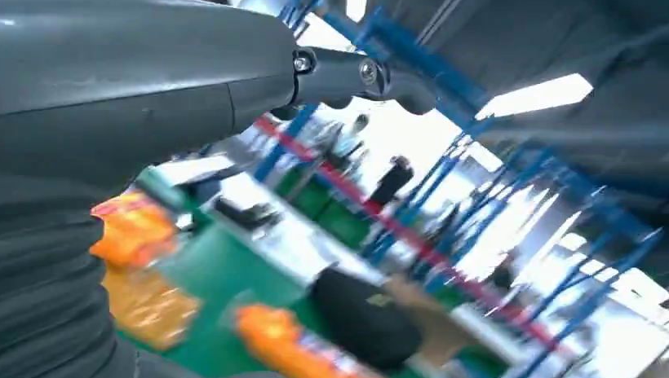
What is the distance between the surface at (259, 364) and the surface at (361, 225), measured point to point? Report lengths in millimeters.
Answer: Estimated: 1916 millimeters.
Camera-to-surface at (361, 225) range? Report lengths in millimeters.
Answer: Roughly 2398 millimeters from the viewpoint.
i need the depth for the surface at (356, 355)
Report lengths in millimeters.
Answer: 661 millimeters or so.
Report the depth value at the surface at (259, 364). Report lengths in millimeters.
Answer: It's 505 millimeters away.
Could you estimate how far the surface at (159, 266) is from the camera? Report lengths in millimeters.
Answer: Approximately 553 millimeters.
